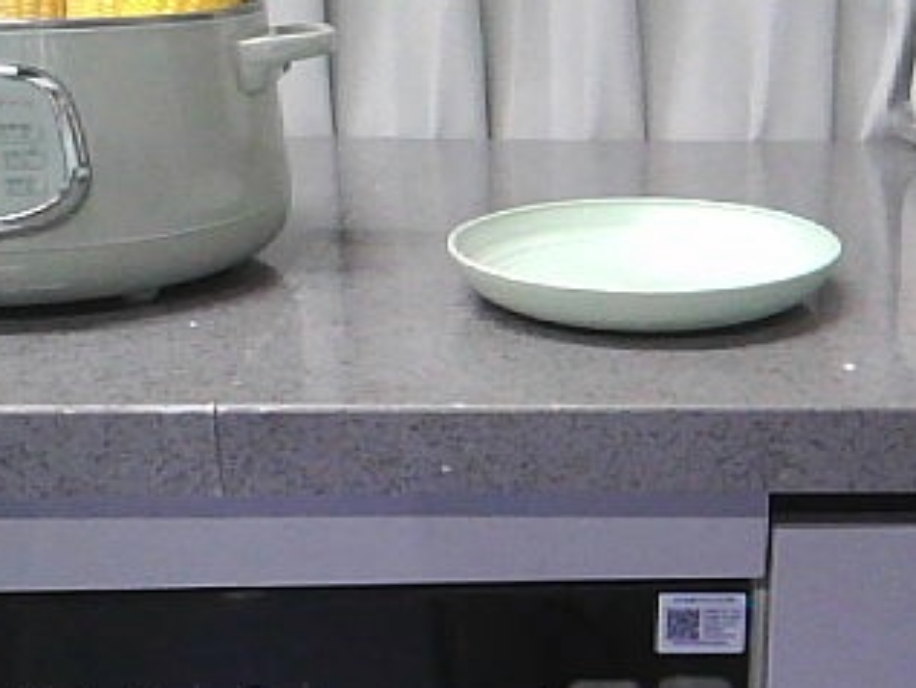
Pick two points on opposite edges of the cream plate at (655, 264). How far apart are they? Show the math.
Physical size ≈ 17.7 cm
Edge pixels: (460, 264), (833, 264)
Size in pixels = 833 − 460 = 373 px
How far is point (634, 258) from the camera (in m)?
0.781
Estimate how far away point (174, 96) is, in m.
0.670
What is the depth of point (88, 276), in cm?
66.8
